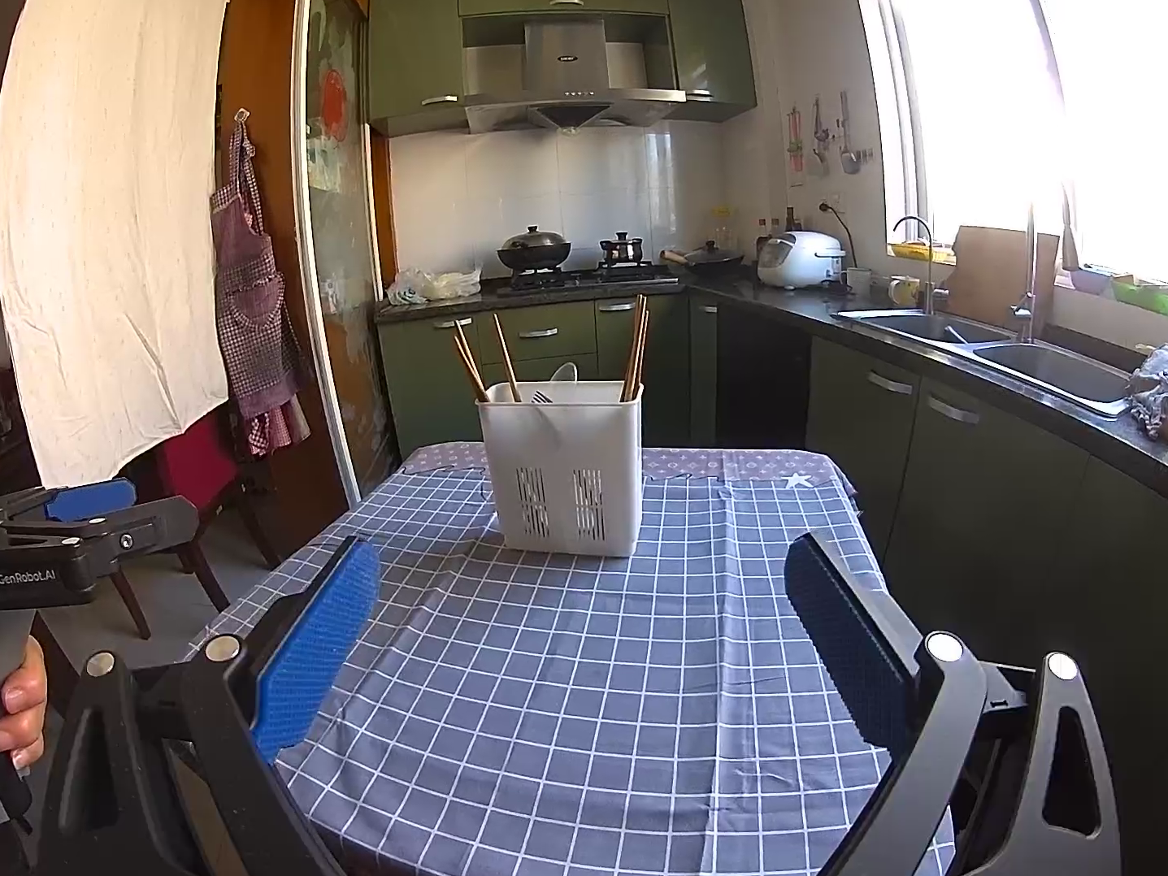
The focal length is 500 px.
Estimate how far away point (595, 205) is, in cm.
234.0
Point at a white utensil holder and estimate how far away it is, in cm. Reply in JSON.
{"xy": [564, 461], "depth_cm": 43.5}
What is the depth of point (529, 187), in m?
2.269
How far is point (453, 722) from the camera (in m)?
0.285
